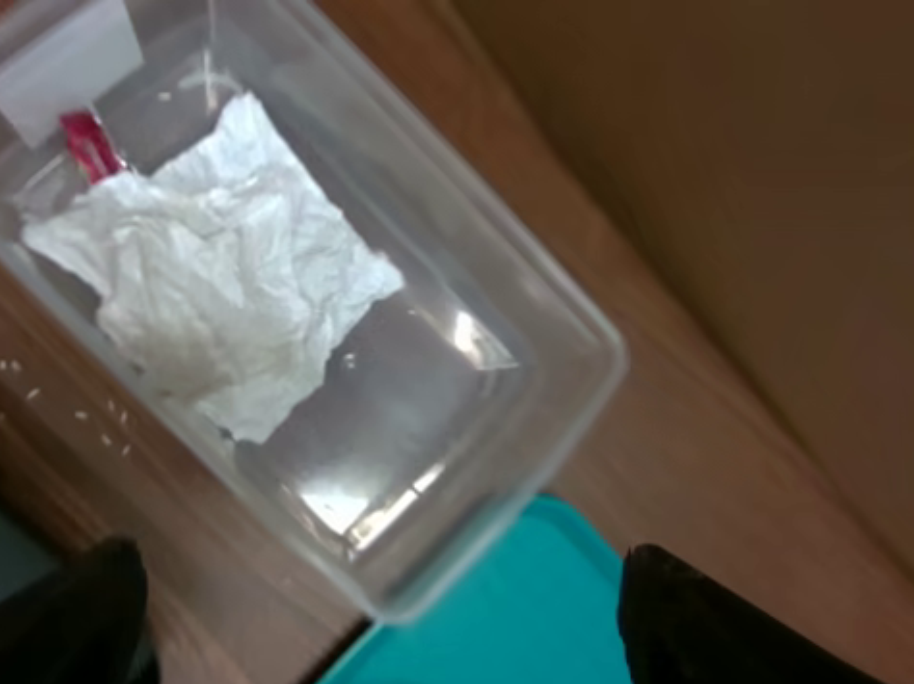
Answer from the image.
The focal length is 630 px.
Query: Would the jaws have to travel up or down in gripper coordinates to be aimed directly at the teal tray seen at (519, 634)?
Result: Down.
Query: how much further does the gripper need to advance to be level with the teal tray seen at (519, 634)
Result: 0.206 m.
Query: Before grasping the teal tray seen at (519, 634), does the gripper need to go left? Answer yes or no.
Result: No.
